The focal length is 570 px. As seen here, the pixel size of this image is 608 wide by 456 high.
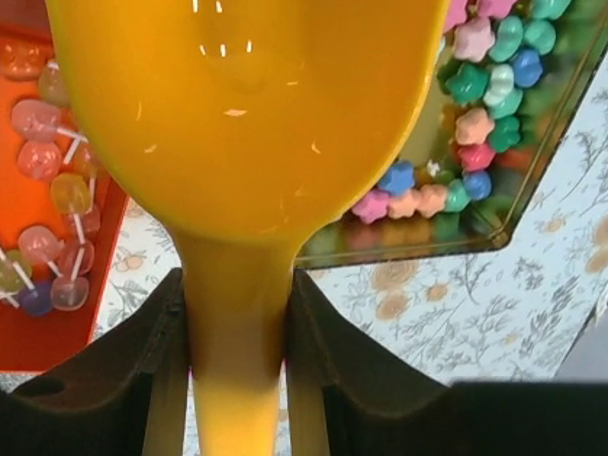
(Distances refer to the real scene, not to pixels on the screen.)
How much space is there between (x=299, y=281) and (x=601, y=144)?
1.239 feet

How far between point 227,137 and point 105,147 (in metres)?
0.020

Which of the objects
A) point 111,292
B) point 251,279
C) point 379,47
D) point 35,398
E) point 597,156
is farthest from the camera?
point 597,156

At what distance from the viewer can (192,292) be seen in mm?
112

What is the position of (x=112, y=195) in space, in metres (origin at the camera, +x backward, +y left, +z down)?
(-0.289, 0.100, -0.017)

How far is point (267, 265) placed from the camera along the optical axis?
0.107m

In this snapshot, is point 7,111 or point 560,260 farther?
point 560,260

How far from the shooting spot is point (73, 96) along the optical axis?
0.288 ft

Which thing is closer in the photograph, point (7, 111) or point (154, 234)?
point (7, 111)

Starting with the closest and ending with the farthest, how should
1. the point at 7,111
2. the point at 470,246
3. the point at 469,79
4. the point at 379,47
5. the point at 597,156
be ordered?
the point at 379,47 → the point at 7,111 → the point at 469,79 → the point at 470,246 → the point at 597,156

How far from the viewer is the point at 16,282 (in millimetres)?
306

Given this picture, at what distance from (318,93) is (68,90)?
0.040 m

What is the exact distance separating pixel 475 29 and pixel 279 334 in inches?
9.56

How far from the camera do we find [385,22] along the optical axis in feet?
0.281

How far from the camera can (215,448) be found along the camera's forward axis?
144mm

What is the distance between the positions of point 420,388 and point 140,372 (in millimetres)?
39

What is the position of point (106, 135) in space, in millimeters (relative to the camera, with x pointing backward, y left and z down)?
(-91, 33, -15)

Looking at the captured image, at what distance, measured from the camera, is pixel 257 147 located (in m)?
0.095

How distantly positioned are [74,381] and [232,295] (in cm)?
4.1

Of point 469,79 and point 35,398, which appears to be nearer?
point 35,398

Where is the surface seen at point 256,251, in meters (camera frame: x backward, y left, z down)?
(-0.105, 0.009, 0.004)

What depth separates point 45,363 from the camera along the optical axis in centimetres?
29.8

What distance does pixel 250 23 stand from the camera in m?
0.088
